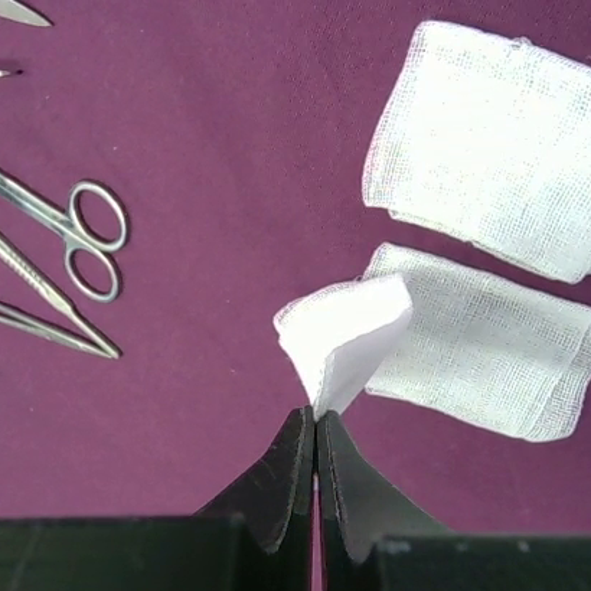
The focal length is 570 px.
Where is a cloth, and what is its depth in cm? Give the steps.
Location: (532, 154)
Opposite edges: (486, 250), (561, 57)
Apparent span = sqrt((561 - 486)^2 + (250 - 57)^2) = 207 px
Actual span ≈ 4.8 cm
Distance = focal length * actual span / apparent span = 570 * 4.8 / 207 = 13.2 cm
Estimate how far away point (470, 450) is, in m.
0.192
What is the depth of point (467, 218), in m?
0.152
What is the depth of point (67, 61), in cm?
18.4
